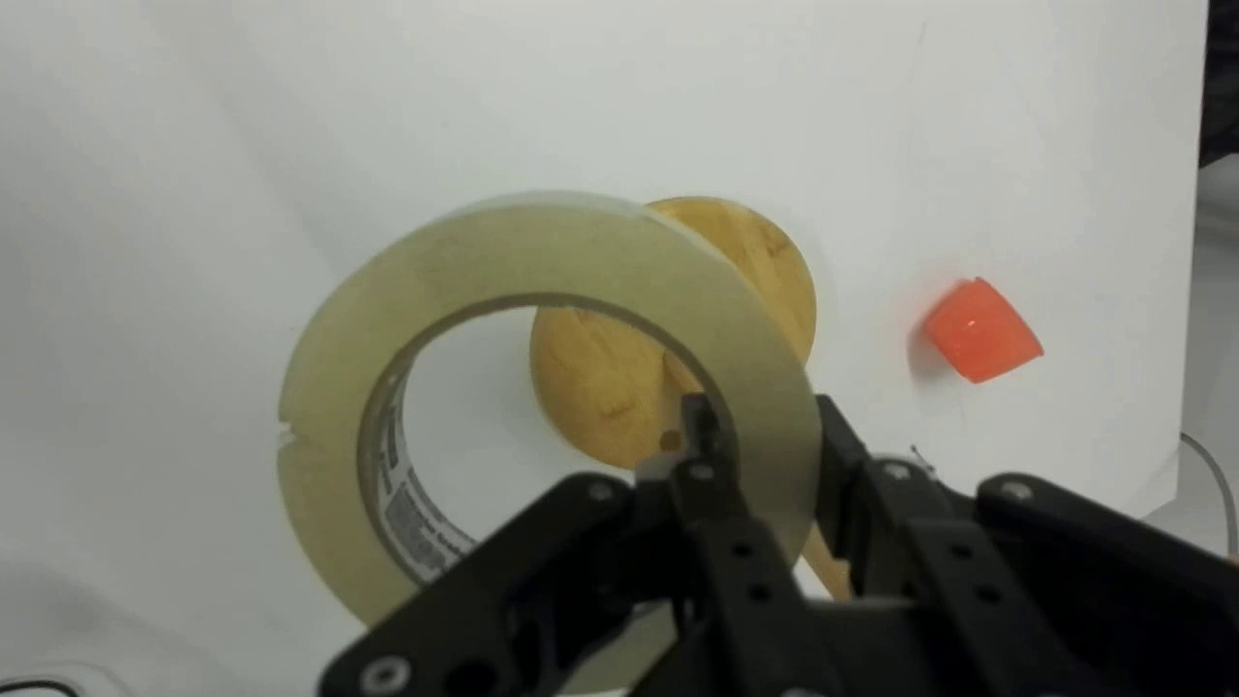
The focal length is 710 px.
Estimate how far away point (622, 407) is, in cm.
39.2
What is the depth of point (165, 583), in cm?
37.3
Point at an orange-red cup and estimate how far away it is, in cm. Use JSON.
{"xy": [982, 331], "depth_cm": 40.4}
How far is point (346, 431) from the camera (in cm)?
14.2
